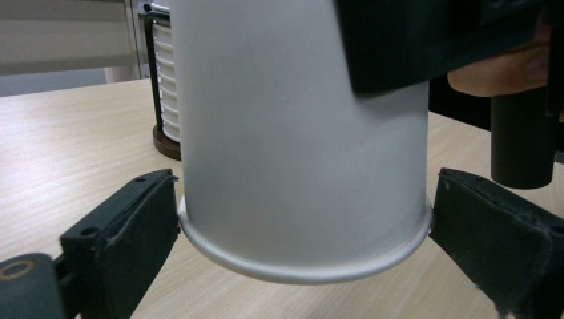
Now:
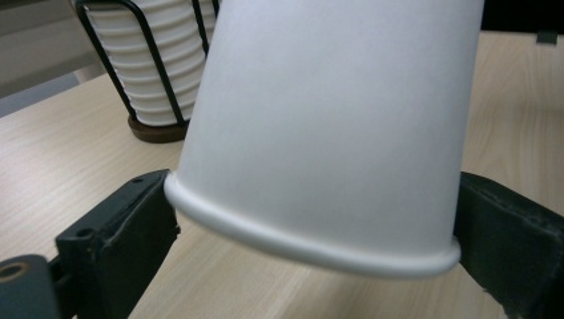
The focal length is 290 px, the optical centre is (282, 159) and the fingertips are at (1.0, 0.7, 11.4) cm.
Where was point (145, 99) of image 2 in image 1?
[175, 113]
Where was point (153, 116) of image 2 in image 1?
[177, 132]
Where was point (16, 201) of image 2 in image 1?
[19, 179]
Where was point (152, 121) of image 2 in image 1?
[175, 136]
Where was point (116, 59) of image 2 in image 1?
[163, 71]
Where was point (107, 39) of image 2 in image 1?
[161, 51]
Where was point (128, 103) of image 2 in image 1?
[159, 113]
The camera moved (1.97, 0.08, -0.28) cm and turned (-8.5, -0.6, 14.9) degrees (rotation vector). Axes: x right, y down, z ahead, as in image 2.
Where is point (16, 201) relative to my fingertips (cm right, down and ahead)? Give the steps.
Same point in image 1: (19, 179)
Lens distortion: small
With the camera's turn undone = (19, 179) rotated by (8.5, 0.6, -14.9) degrees = (37, 201)
Parallax in x = 37 - 16 = 21 px
Pixels from centre = 37 - 282 = -245 px
Depth = (focal length * move right - pixels from centre * move ahead) / parallax = (290 * 1.97 - (-245) * (-0.28)) / 21 = (571.3 - 68.6) / 21 = 502.7 / 21 = 23.9 cm
Right of the camera ~ -22.1 cm
Down from the camera ~ 3.5 cm
Offset = (right, down, depth) - fingertips = (-22.1, 3.5, 23.9) - (1.0, 0.7, 11.4) = (-23.1, 2.8, 12.5) cm
Between the fingers? no
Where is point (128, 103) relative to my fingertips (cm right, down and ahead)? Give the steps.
Same point in image 1: (159, 113)
Lens distortion: small
With the camera's turn undone = (159, 113) rotated by (8.5, 0.6, -14.9) degrees = (146, 102)
Parallax in x = 146 - 128 = 18 px
Pixels from centre = 146 - 282 = -136 px
Depth = (focal length * move right - pixels from centre * move ahead) / parallax = (290 * 1.97 - (-136) * (-0.28)) / 18 = (571.3 - 38.08) / 18 = 533.22 / 18 = 29.6 cm
Right of the camera ~ -15.8 cm
Down from the camera ~ -5.9 cm
Offset = (right, down, depth) - fingertips = (-15.8, -5.9, 29.6) - (1.0, 0.7, 11.4) = (-16.8, -6.6, 18.2) cm
Between the fingers? no
